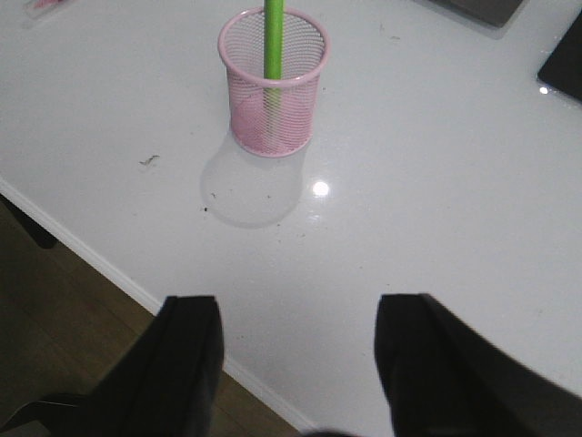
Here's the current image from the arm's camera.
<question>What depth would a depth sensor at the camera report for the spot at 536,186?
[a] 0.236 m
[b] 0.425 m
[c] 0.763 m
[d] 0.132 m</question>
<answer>[b]</answer>
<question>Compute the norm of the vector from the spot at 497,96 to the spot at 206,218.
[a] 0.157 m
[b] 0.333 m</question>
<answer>[b]</answer>
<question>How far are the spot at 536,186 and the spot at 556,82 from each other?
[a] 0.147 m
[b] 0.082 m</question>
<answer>[a]</answer>
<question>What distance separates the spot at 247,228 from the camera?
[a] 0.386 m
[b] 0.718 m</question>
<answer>[a]</answer>
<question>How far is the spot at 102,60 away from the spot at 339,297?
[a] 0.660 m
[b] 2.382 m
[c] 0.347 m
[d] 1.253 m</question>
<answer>[c]</answer>
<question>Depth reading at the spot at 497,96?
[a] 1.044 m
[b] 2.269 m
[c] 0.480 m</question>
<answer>[c]</answer>
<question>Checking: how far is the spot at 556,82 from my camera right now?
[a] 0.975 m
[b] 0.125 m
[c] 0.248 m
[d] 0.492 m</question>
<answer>[d]</answer>
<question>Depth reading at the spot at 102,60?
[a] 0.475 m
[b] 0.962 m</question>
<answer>[a]</answer>
